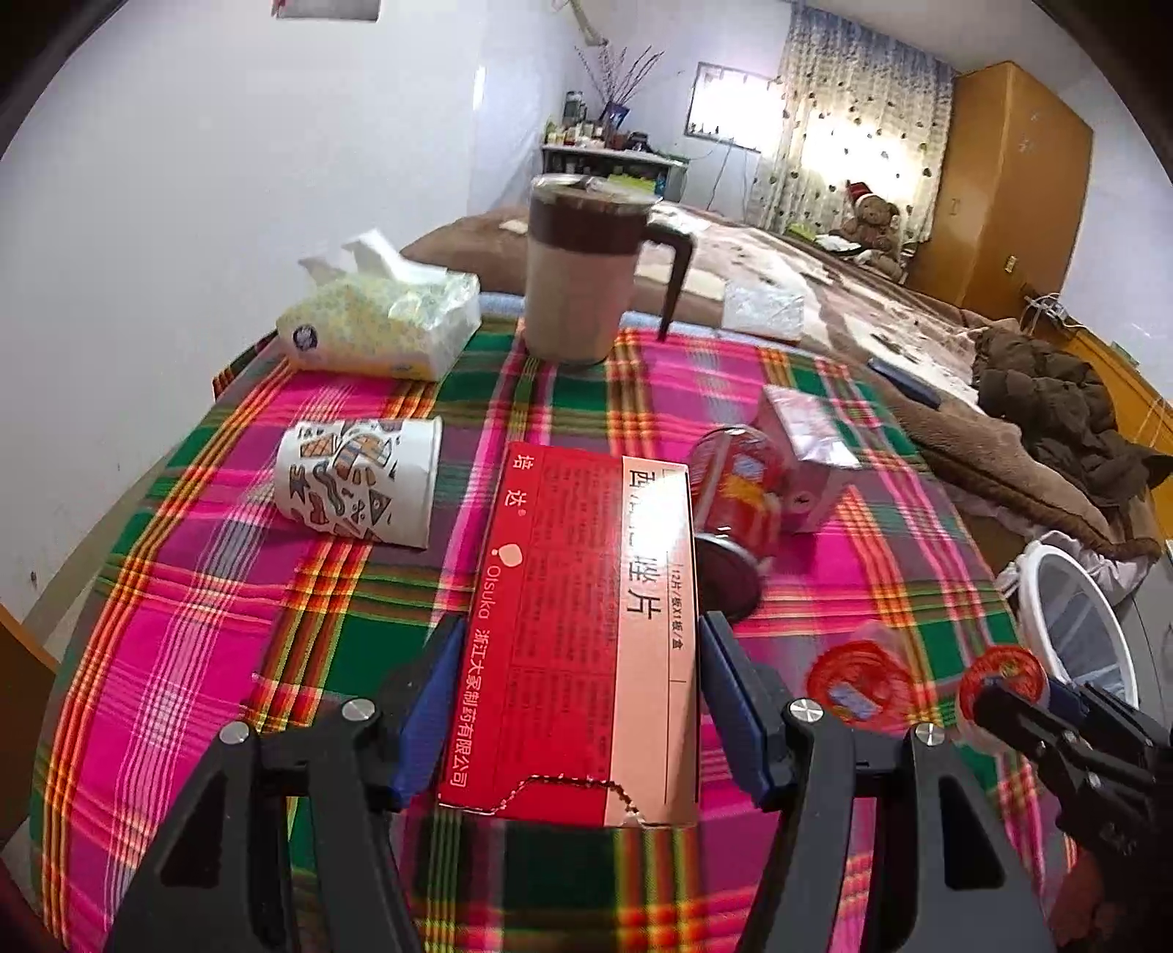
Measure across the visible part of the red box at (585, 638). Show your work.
Real size ≈ 5.7 cm
Edges: (470, 624), (696, 653)
Size in the image = √((696 - 470)² + (653 - 624)²) = 228 px
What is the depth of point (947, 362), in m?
0.849
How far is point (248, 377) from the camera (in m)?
0.282
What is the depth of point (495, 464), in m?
0.240
